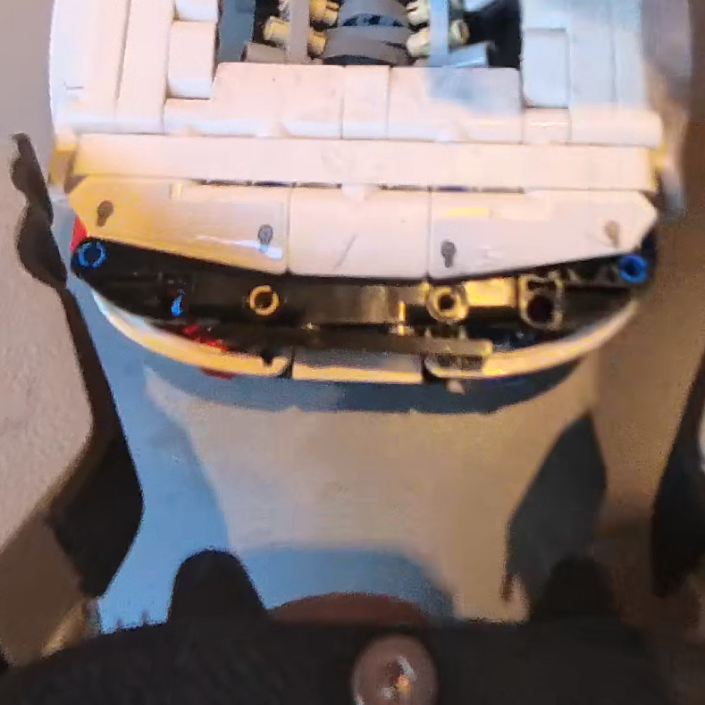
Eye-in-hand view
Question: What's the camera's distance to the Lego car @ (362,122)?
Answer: 12.2 centimetres

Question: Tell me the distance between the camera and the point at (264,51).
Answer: 13.5 centimetres

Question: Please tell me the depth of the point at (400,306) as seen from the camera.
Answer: 12.6 centimetres

